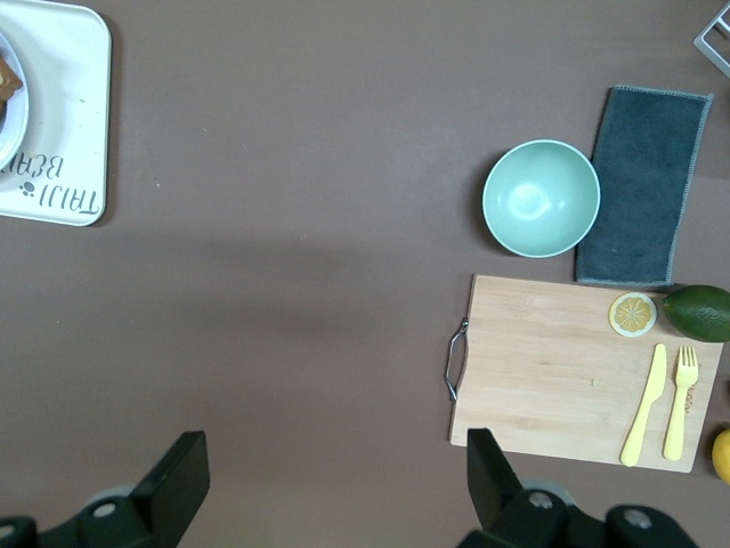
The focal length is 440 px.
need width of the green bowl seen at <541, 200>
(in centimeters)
13.1 cm

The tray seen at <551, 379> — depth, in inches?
22.8 in

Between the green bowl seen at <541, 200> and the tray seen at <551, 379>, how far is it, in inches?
9.2 in

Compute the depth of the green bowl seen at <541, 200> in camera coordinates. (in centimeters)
54.6 cm

